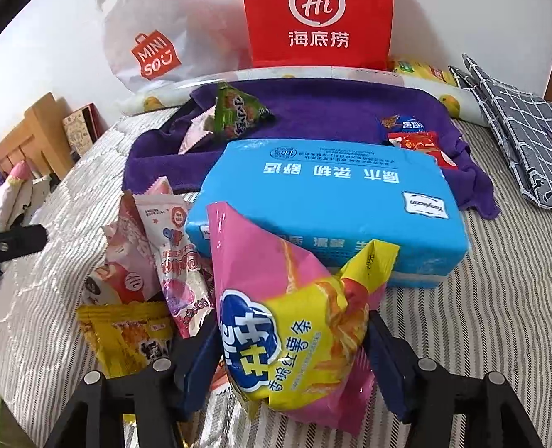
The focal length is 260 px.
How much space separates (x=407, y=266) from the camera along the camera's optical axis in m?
0.127

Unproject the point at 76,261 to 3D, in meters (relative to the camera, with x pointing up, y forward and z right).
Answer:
(-0.032, 0.204, -0.207)

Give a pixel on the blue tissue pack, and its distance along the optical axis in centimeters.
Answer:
(332, 209), 12.6 centimeters

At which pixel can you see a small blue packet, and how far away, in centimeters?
(402, 122), 25.3 centimeters

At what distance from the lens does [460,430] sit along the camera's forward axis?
8.3cm

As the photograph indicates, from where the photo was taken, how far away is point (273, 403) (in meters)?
0.078

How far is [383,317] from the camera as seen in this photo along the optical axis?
141mm

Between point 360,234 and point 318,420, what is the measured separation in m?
0.089

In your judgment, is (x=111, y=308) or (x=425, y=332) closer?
(x=111, y=308)

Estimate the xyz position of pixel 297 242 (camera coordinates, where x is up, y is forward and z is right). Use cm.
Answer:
(-0.9, 12.9, 1.1)

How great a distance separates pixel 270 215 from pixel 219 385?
0.334 feet

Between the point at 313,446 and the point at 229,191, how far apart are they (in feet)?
0.495

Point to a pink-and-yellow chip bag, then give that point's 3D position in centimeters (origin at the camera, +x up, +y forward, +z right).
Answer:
(293, 334), at (-3.5, 7.6, 0.5)

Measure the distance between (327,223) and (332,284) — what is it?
4.0 cm

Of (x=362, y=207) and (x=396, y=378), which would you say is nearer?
(x=396, y=378)

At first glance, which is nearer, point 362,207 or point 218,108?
point 362,207

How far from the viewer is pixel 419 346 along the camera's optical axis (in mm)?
124

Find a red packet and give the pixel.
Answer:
[416, 143]

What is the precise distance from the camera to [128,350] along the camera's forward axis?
0.342ft

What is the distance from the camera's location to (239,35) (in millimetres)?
394

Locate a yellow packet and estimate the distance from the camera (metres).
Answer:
[128, 338], 0.108 metres

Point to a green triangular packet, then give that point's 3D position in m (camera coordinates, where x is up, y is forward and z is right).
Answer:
(238, 111), at (0.126, 0.265, -0.043)

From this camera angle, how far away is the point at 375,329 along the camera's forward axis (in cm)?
8.6
